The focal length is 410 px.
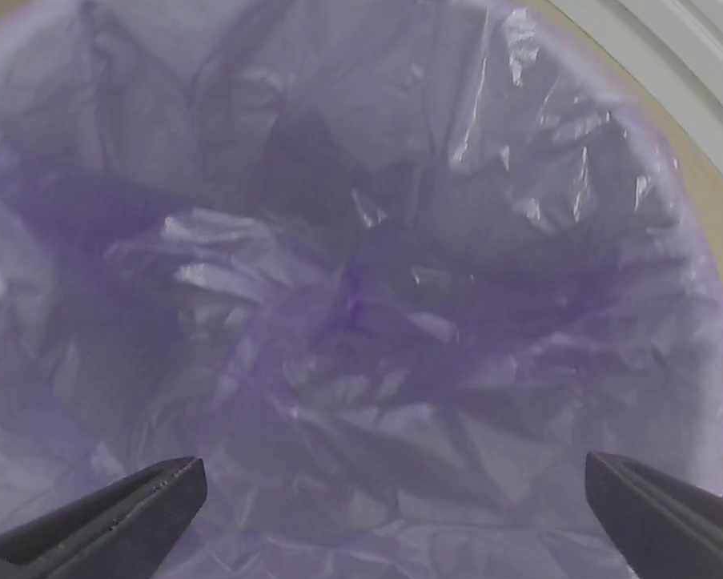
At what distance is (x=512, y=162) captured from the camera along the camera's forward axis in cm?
14.4

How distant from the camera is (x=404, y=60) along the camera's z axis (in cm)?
14.2

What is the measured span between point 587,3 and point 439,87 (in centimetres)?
61.0

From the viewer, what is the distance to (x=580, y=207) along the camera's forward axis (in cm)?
13.5

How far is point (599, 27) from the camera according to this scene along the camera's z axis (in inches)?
20.49

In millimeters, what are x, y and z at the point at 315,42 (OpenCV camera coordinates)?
(-18, -92, 140)

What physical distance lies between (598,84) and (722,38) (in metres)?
0.562

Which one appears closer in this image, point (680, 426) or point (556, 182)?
point (680, 426)

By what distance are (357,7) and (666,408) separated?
0.168 meters

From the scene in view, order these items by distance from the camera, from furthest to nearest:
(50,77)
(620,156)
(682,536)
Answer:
(620,156), (50,77), (682,536)

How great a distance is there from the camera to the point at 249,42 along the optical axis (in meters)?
0.135

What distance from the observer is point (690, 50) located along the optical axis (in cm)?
43.1

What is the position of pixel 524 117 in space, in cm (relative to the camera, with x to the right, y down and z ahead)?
(5.8, -6.1, 13.3)

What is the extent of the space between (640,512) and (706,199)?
0.646 m

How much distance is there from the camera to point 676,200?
0.362 ft

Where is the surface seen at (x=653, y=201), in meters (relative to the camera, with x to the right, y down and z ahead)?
(0.095, -0.027, 0.114)

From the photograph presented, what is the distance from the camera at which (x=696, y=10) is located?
386mm

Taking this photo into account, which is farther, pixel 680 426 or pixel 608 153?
pixel 608 153

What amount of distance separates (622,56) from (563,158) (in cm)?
61.3

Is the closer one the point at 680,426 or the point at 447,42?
the point at 680,426

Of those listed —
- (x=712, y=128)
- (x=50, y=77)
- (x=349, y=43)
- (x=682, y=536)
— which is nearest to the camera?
(x=682, y=536)

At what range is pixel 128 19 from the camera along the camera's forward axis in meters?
0.104
